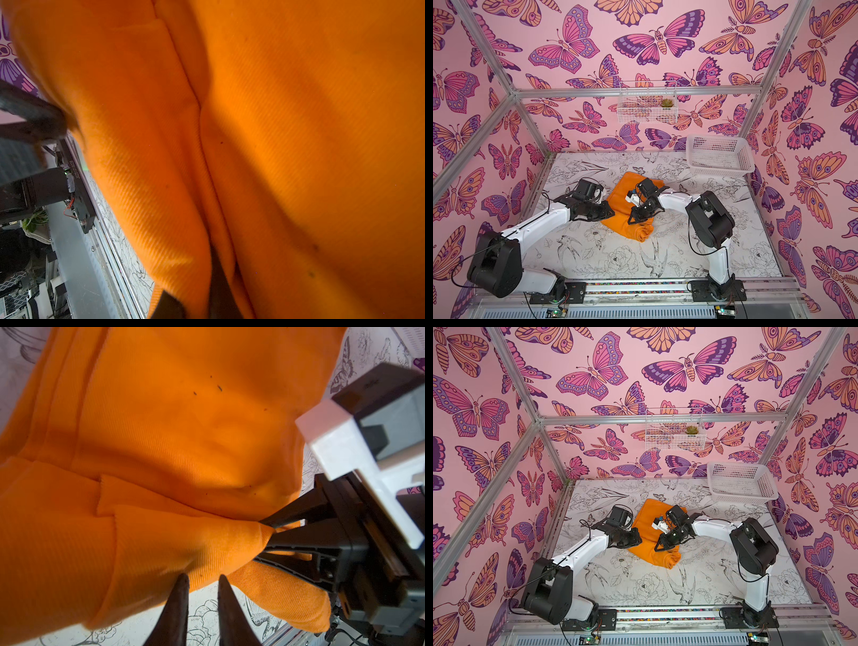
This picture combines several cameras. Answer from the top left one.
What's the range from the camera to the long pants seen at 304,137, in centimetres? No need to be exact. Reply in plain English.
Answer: In camera coordinates, the long pants seen at 304,137 has a depth of 6 cm.
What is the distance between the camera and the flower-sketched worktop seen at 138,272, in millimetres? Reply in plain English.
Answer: From the lens, the flower-sketched worktop seen at 138,272 is about 226 mm away.
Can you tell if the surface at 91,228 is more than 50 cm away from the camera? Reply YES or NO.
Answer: NO
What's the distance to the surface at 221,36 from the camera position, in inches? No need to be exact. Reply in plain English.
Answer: In this image, the depth of the surface at 221,36 is roughly 3 in.
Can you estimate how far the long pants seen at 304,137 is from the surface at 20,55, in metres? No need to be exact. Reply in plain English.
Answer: Measured in 3D, the distance from the surface at 20,55 to the long pants seen at 304,137 is 0.12 m.
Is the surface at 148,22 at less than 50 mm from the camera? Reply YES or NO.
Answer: NO
